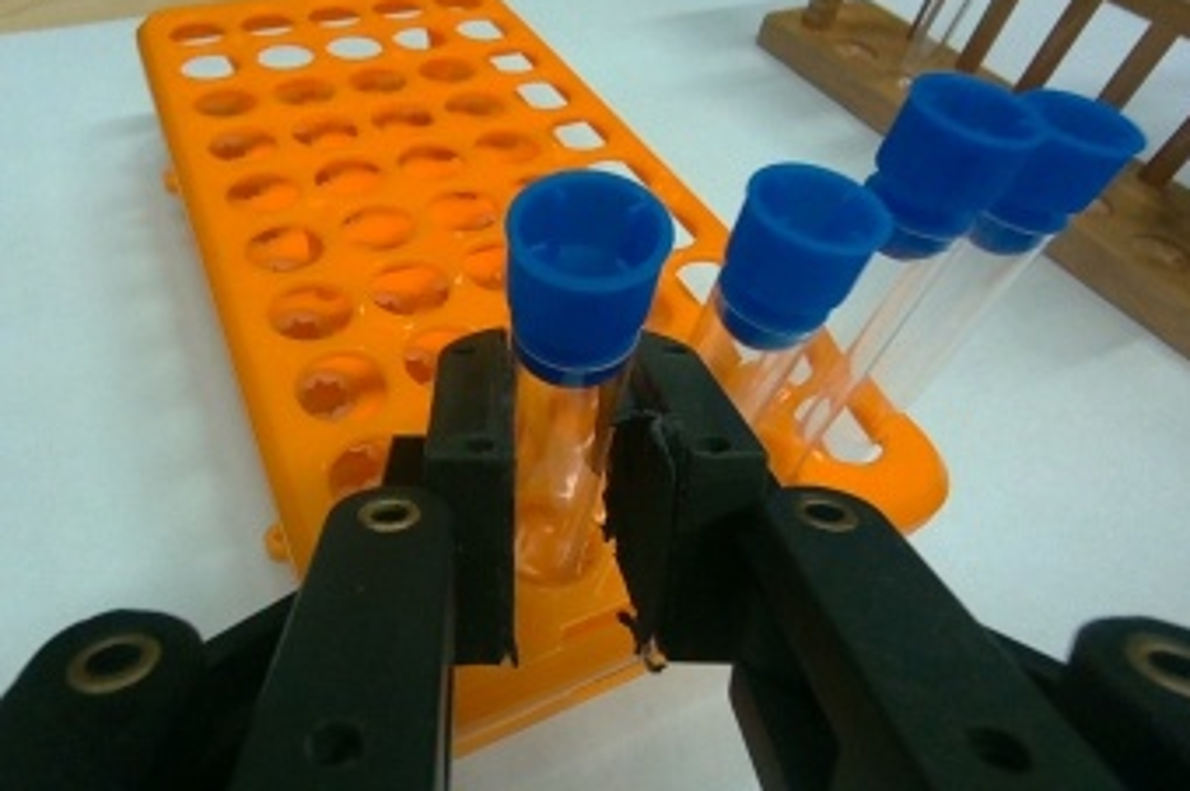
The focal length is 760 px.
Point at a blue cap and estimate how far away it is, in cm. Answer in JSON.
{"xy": [589, 232], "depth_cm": 7.0}
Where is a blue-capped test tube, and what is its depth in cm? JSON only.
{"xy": [967, 134], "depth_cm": 8.7}
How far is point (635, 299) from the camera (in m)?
0.07
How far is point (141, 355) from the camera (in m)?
0.21
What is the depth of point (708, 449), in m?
0.08
